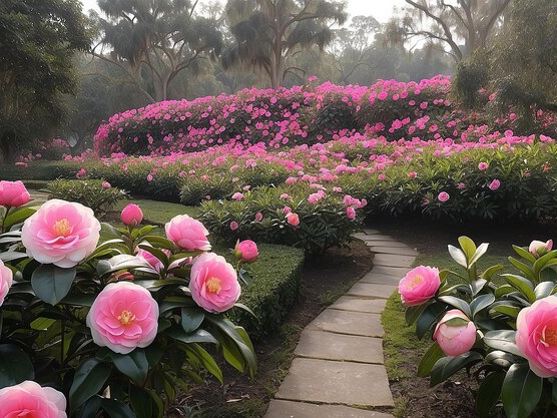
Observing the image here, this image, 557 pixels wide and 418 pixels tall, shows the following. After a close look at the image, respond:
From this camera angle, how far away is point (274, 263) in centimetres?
296

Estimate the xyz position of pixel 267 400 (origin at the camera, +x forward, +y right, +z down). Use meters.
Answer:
(1.84, -0.04, 0.75)

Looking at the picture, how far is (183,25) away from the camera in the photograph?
74.1 ft

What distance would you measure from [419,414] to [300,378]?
1.64 ft

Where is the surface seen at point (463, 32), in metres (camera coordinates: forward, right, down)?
(19.99, 7.79, -7.43)

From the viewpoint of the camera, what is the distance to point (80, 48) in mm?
12982

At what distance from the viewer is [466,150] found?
5379 mm

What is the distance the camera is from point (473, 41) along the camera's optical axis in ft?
58.1

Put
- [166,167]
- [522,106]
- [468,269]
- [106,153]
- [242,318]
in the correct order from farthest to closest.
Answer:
[106,153], [166,167], [522,106], [242,318], [468,269]

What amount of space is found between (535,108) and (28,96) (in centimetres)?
1264

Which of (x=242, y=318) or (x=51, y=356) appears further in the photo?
(x=242, y=318)

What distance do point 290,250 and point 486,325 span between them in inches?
74.3

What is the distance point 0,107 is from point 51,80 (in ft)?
6.65

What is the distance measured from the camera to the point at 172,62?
2346 centimetres

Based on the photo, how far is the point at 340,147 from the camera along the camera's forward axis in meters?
7.29

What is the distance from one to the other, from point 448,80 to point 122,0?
60.8 ft

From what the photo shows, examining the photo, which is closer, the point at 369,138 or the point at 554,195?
the point at 554,195

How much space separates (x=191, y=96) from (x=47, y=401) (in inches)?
1092

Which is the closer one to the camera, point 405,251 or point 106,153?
point 405,251

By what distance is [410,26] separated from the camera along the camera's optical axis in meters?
19.1

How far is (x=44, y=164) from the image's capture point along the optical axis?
1072 centimetres

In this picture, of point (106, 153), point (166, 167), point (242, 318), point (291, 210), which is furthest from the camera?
point (106, 153)

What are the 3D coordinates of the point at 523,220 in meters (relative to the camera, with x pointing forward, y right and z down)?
(4.59, 2.37, 0.11)
